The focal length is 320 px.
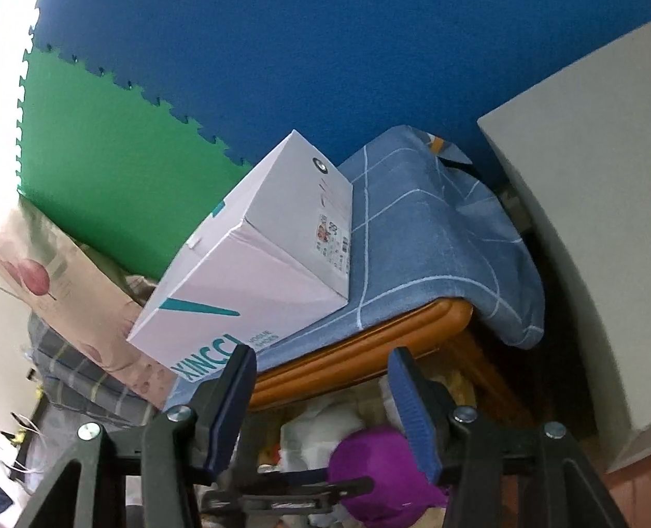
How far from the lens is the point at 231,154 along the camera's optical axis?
0.60m

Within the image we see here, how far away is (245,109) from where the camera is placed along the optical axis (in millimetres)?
524

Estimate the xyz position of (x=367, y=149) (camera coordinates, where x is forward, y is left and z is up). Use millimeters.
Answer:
(490, -68, 186)

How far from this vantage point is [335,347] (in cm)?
24.4

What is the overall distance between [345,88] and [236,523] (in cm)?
61.5

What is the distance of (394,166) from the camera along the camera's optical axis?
37.4 cm

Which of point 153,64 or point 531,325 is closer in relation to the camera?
point 531,325

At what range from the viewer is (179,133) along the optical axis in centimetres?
56.4

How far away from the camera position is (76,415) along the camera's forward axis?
84.7 centimetres

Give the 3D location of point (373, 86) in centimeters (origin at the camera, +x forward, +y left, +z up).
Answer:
(46.7, -8.2, 29.6)

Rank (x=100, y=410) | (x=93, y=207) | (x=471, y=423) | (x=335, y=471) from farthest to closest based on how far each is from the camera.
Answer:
(x=100, y=410), (x=93, y=207), (x=335, y=471), (x=471, y=423)

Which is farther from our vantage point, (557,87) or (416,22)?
(416,22)

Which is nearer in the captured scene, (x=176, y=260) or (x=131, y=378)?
(x=176, y=260)

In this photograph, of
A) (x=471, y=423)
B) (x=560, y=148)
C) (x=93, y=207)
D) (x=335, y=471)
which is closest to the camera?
(x=471, y=423)

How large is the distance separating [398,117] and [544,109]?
27.5 centimetres

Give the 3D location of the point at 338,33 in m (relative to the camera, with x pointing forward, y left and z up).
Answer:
(0.408, -0.022, 0.366)

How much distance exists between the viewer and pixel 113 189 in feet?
2.22

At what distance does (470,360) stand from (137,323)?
1.378ft

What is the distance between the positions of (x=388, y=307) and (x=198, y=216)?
630mm

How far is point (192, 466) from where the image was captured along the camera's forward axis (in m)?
0.06

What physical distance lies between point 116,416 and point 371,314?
1248 millimetres

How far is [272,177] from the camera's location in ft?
0.93

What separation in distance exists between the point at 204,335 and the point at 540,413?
0.58 m
